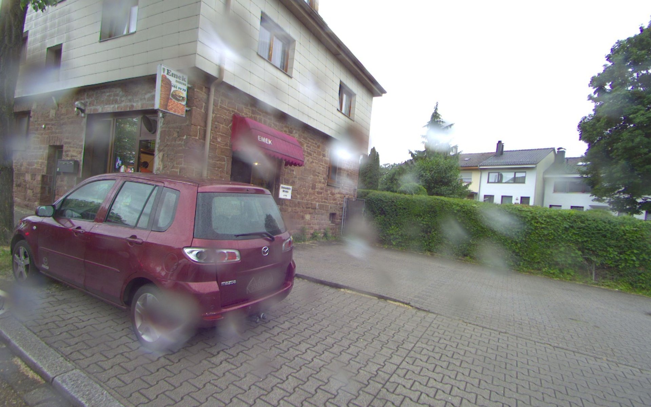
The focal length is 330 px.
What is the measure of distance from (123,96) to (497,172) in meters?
39.8

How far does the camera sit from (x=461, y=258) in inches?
462

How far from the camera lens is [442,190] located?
1804 cm

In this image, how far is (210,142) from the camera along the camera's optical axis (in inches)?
307

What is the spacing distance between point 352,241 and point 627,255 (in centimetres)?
856

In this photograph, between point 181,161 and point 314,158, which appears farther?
point 314,158

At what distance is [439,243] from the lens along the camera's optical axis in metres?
12.1

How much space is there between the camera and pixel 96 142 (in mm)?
9752

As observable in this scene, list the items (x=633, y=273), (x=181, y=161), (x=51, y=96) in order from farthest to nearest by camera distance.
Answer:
(x=51, y=96)
(x=633, y=273)
(x=181, y=161)

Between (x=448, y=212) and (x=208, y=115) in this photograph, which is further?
(x=448, y=212)

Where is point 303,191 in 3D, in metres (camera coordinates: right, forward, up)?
(-0.81, 11.62, 0.69)

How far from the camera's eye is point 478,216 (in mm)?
11495

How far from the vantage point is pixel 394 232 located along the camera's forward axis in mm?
12848

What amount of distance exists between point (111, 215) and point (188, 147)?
14.7 ft

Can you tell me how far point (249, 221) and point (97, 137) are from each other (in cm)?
864

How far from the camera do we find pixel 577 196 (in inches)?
1435

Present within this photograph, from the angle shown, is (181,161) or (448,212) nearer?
(181,161)

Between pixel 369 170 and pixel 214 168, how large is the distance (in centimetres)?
3281

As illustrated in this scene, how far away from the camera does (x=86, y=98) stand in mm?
9632

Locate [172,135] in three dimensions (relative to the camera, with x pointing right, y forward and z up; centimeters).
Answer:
(-356, 773, 171)

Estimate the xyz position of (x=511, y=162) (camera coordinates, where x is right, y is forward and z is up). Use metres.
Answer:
(21.04, 38.09, 5.51)

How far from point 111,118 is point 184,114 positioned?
3.49m

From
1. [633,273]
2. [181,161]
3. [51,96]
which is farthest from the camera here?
[51,96]
